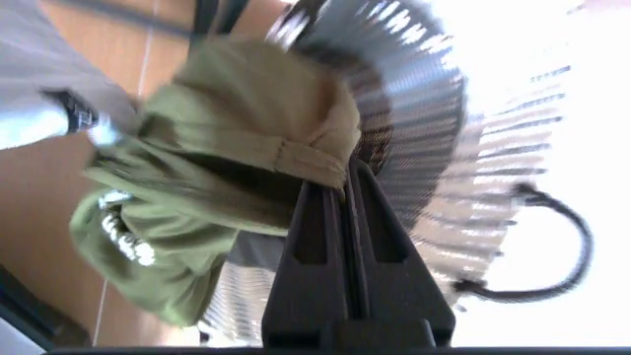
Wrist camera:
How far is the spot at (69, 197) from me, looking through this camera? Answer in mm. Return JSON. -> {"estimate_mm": 513}
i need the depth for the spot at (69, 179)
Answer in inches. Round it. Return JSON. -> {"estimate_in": 20}
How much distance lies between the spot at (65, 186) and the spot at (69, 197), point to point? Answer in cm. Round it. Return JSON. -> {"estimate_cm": 2}
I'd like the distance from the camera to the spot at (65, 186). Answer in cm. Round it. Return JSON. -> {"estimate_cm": 51}
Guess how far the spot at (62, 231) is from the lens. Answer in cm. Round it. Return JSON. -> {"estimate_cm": 51}
